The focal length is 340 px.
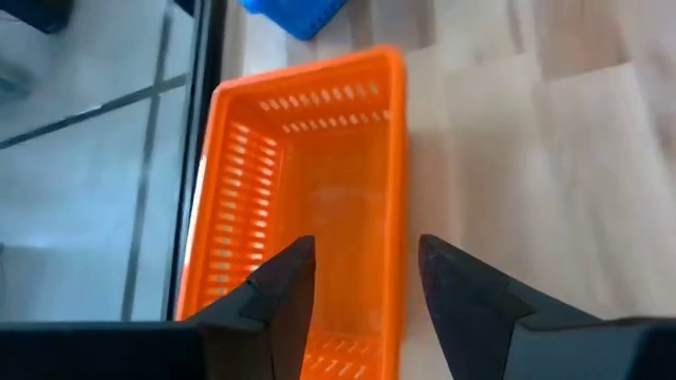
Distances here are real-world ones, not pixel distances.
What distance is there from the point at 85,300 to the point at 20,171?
4.181ft

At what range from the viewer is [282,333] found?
65 mm

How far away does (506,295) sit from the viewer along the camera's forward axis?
6.7cm

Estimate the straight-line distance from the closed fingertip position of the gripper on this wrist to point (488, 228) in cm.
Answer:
9.9

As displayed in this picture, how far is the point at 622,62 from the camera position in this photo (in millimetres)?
172

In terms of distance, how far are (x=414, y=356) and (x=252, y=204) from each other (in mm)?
129

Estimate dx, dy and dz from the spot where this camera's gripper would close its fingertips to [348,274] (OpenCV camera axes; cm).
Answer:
(-0.6, 3.1, 9.7)

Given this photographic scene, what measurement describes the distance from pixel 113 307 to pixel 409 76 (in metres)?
1.810

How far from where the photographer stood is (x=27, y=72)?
2.599 meters

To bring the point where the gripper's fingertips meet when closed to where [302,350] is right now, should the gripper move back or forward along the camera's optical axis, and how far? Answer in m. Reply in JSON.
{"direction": "back", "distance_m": 0.023}

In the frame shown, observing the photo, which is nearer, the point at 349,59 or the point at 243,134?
the point at 349,59

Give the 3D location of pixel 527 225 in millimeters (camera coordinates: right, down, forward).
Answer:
(95, 16, 173)

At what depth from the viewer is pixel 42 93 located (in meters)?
2.429

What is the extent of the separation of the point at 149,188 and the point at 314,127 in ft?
5.461

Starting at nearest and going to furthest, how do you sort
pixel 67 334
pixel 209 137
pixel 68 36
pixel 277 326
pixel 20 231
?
pixel 67 334 < pixel 277 326 < pixel 209 137 < pixel 20 231 < pixel 68 36

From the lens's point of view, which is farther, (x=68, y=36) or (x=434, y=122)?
(x=68, y=36)

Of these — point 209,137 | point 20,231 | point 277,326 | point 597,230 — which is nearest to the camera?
point 277,326

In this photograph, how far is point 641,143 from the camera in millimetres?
160

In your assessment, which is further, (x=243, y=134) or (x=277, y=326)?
(x=243, y=134)

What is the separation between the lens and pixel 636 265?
151mm

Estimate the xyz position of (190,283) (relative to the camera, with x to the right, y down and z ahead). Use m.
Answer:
(-0.078, 0.047, 0.178)

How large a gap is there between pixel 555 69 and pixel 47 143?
2.890 m

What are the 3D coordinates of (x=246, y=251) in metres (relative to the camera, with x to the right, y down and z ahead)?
(-0.057, 0.036, 0.209)

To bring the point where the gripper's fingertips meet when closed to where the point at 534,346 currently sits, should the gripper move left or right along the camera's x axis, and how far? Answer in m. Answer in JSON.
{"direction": "right", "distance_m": 0.021}

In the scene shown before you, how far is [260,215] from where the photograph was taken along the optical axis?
0.723 ft

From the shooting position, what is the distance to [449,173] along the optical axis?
197mm

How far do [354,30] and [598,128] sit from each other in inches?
6.66
